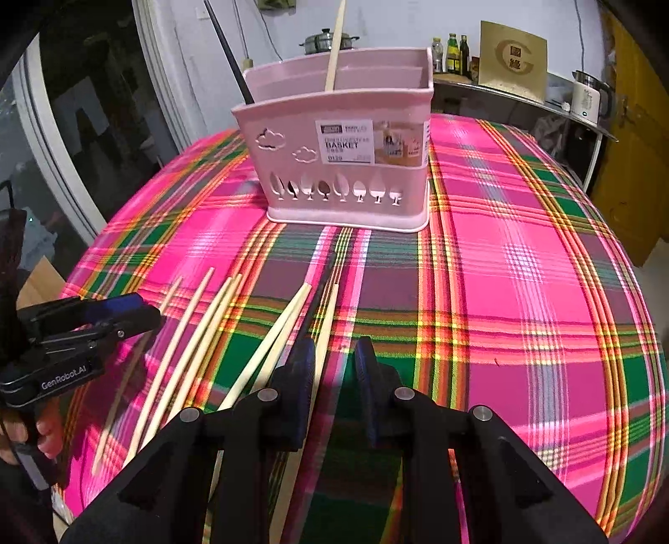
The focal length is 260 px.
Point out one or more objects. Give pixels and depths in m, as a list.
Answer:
- pink plastic basket (347,155): 0.161 m

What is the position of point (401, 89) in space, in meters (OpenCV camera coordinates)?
(0.039, -0.109, 0.113)

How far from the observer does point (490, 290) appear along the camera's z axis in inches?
5.77

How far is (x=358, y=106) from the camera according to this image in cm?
13.0

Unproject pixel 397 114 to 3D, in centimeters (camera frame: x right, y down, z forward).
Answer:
(3.8, -9.9, 12.7)

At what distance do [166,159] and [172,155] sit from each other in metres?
0.127

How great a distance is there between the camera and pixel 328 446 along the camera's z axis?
107 mm

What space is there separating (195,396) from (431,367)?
0.139m

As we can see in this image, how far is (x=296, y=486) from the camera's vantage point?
0.095 meters

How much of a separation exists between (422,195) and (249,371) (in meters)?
0.169

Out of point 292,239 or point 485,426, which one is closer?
point 485,426

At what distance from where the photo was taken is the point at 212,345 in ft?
0.500

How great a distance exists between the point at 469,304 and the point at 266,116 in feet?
0.604

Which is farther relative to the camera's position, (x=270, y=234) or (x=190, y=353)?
(x=270, y=234)

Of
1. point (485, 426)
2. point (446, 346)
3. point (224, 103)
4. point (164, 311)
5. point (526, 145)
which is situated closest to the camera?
point (485, 426)

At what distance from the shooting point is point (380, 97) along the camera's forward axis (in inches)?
4.74

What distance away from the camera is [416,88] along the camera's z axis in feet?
0.463

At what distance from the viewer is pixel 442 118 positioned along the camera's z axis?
38.8cm
